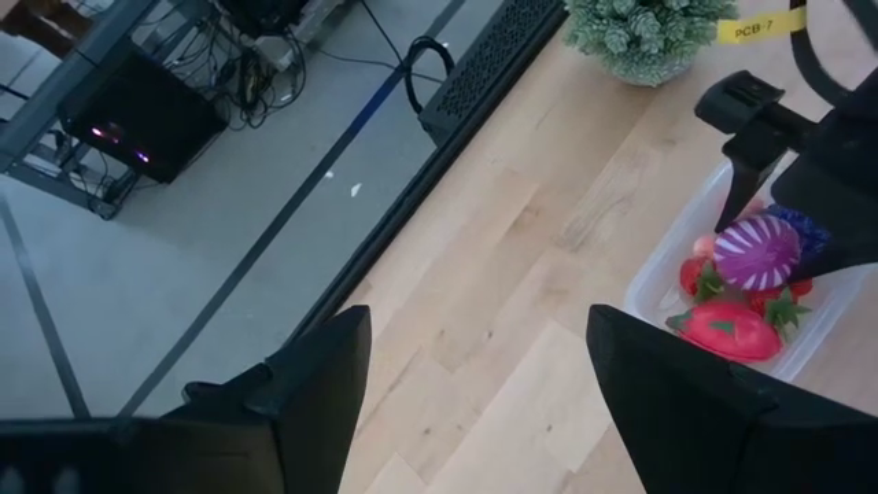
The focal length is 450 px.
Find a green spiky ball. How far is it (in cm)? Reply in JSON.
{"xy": [645, 34], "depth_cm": 38.3}
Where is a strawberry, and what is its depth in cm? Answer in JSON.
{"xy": [700, 279], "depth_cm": 35.9}
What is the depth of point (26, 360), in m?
2.165
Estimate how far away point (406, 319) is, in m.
0.483
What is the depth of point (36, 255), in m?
2.500
